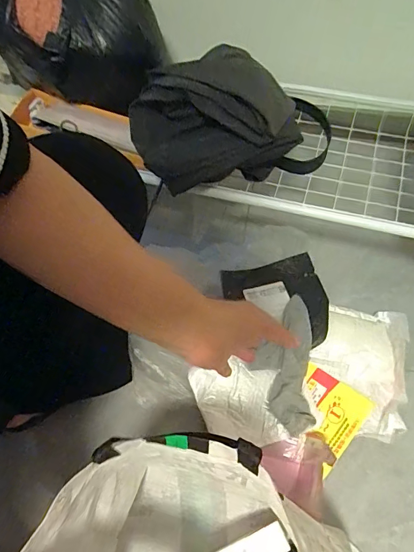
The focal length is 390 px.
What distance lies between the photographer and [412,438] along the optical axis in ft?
1.934

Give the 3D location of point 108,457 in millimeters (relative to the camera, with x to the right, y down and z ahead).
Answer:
(-99, 185, 387)

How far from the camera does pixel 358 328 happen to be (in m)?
0.663

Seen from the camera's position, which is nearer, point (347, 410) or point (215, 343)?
point (215, 343)

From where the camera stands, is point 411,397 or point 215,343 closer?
point 215,343

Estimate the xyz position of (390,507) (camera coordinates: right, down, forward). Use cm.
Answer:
(27.1, 34.3, 54.6)

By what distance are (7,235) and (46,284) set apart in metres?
0.051

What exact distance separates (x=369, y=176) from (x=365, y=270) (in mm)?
175

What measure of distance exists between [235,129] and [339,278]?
0.348m

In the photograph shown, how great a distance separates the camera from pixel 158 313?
349 millimetres

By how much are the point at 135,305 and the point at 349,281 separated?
524mm

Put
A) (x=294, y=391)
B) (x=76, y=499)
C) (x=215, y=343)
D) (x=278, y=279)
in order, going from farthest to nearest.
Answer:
(x=278, y=279) > (x=294, y=391) > (x=76, y=499) > (x=215, y=343)

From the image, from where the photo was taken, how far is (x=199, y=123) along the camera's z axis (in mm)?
609

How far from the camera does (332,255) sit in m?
0.776

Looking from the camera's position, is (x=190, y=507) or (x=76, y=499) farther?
(x=190, y=507)

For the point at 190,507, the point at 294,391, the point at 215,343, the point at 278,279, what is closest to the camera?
the point at 215,343

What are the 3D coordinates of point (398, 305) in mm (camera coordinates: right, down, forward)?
(357, 59, 723)

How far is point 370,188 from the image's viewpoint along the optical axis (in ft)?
2.302

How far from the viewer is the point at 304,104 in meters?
0.746

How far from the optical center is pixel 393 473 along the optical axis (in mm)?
569

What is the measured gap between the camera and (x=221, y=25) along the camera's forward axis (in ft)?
2.616

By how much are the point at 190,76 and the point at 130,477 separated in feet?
1.795

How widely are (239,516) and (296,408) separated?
0.569 feet
